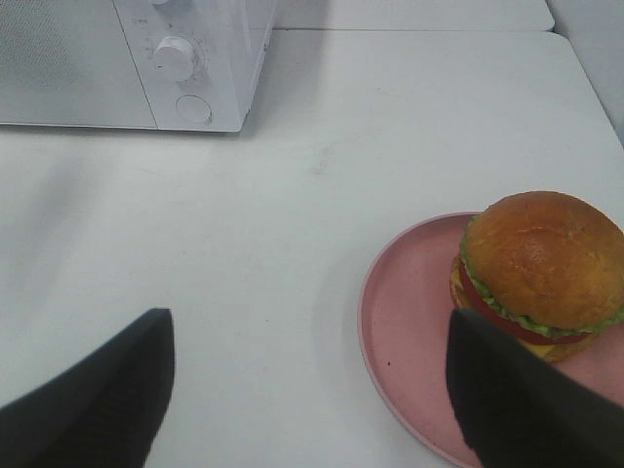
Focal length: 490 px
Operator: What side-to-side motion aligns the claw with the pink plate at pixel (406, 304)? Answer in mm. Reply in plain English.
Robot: Looks like 81 millimeters to the right.
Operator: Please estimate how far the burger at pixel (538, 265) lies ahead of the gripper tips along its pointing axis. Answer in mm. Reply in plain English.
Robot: 172 millimeters forward.
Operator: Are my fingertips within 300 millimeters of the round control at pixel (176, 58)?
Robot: No.
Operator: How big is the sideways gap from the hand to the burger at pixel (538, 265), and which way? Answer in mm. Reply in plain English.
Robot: Roughly 145 millimeters to the right for the burger at pixel (538, 265).
